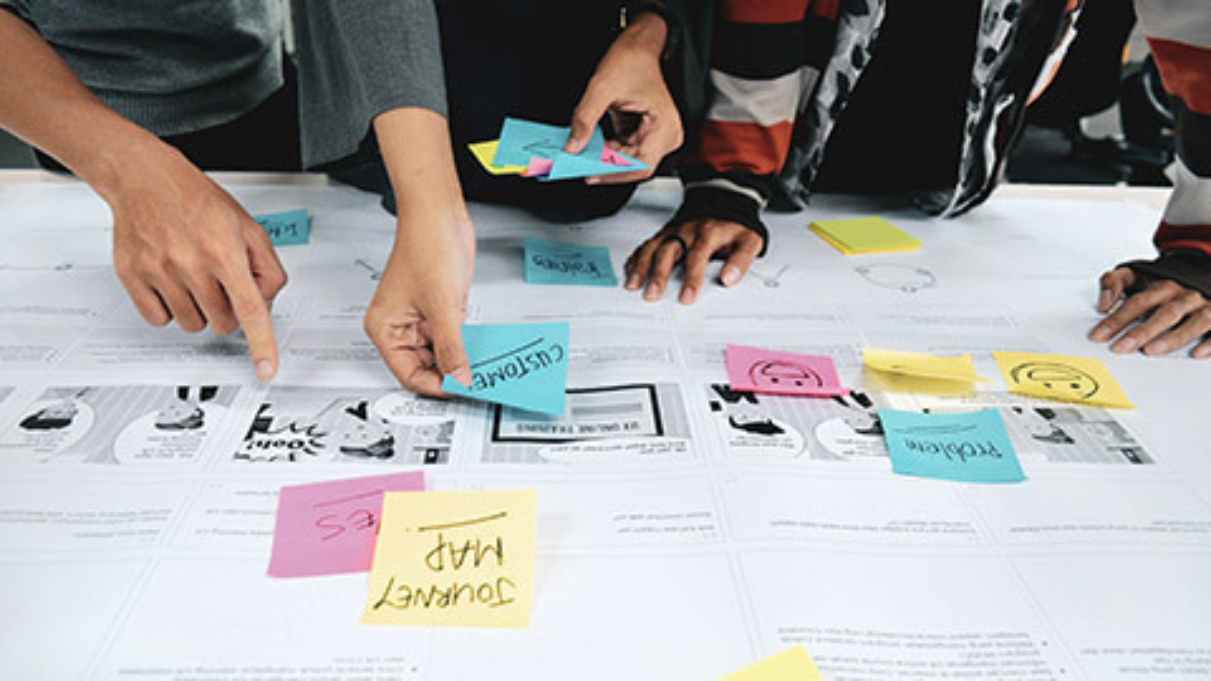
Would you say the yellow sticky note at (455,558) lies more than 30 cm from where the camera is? yes
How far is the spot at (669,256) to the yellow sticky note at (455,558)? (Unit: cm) roughly 31.7 cm
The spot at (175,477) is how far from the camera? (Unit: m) roughly 0.510 m
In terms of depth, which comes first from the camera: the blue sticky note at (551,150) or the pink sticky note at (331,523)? the pink sticky note
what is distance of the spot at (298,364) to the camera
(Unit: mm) roughly 603 mm
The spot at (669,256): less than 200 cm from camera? yes
